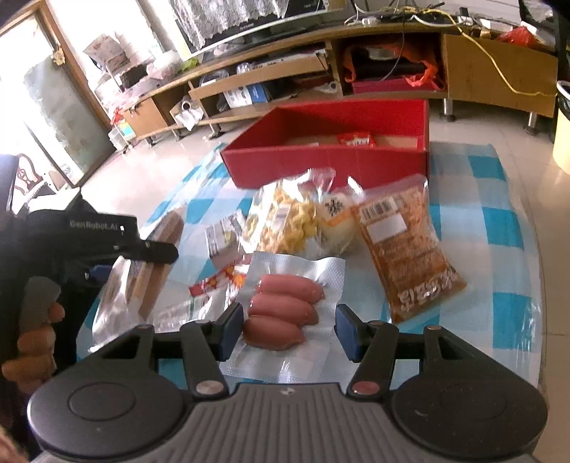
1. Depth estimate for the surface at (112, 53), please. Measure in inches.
Looks like 48.7in.
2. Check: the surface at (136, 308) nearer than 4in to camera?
Nope.
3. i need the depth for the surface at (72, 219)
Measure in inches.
It's roughly 4.7in from the lens.
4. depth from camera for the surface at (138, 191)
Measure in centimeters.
Its depth is about 127.7cm.
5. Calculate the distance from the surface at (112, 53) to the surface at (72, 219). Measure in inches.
About 84.6in.
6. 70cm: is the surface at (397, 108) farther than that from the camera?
Nope.
